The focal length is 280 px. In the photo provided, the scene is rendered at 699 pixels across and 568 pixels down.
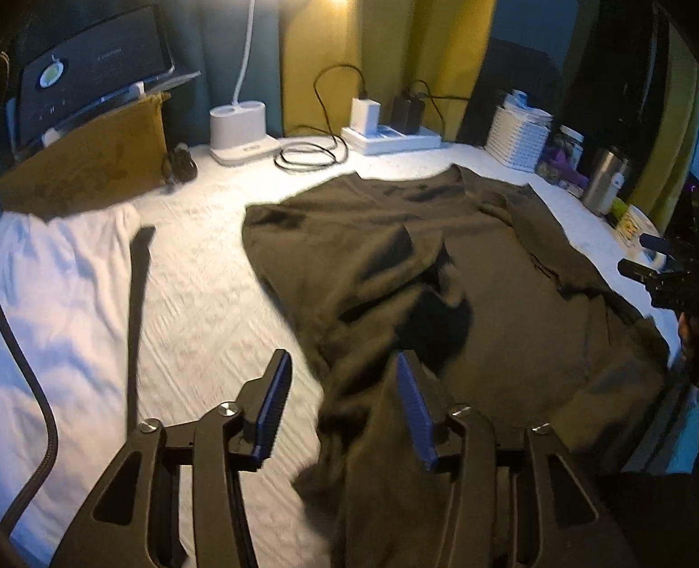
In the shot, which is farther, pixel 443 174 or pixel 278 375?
pixel 443 174

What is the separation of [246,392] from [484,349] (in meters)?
0.181

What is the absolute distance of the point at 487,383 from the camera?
177mm

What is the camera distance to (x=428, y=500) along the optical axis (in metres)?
0.105

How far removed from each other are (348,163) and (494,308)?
28.4 cm

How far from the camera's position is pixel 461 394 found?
6.66 inches

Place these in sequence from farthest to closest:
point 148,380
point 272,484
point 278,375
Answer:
point 148,380, point 272,484, point 278,375

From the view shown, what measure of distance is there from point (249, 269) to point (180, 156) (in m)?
0.244

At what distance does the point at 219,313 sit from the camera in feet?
0.640

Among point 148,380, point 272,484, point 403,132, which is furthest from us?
point 403,132

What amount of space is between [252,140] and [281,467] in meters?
0.428

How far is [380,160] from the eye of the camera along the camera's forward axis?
15.78 inches

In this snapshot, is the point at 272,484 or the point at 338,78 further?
the point at 338,78

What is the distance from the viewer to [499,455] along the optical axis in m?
0.060

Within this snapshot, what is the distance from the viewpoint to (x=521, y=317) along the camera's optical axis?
0.726ft

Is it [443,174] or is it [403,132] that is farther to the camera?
[403,132]

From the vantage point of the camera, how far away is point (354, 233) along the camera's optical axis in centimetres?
24.2

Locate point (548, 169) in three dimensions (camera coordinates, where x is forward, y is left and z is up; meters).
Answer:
(0.451, -0.436, 0.251)

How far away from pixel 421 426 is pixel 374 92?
0.493 meters

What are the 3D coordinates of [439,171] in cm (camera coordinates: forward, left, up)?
(40.1, -14.4, 17.9)

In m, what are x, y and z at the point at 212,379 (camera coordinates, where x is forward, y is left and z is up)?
(0.161, 0.092, -0.064)

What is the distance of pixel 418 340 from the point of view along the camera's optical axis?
6.83 inches

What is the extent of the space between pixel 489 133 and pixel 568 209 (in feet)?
0.783
